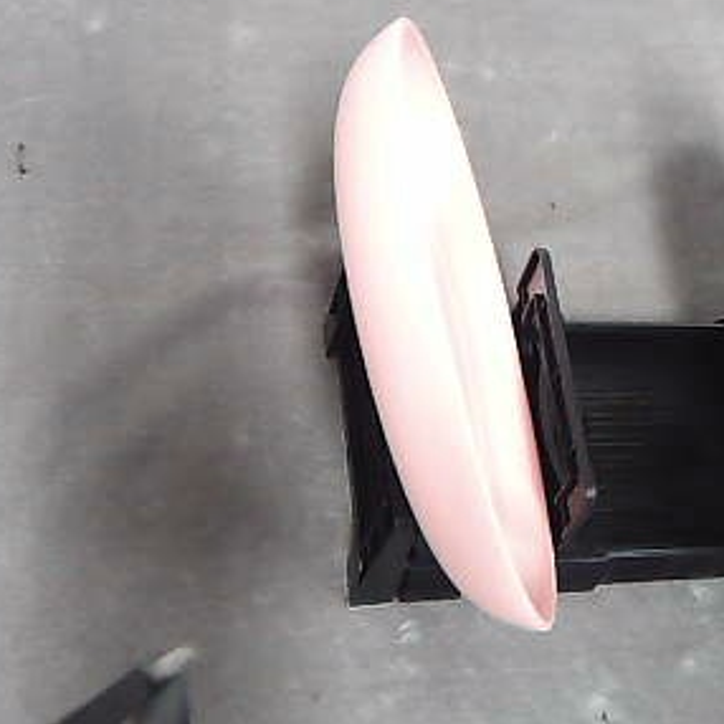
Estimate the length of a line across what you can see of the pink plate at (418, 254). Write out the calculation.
Actual size ≈ 16.4 cm
Edge pixels: (376, 39), (491, 612)
Apparent size = √((491 − 376)² + (612 − 39)²) = 584 px
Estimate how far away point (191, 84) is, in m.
0.52
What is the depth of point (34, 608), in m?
0.40
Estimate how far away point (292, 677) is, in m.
0.41
